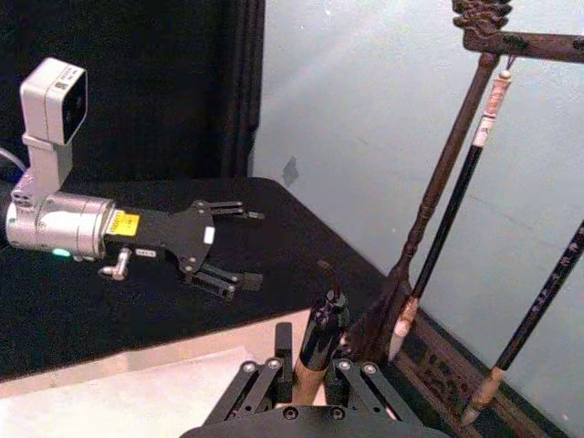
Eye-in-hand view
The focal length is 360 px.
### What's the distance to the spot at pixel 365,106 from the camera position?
0.585 m

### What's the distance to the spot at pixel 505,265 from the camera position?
0.412 m

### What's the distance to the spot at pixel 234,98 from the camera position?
0.894 m

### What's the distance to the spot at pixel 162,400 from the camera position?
0.324 m

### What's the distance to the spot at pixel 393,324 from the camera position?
0.336 m

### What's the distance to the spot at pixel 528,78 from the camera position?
0.369 m

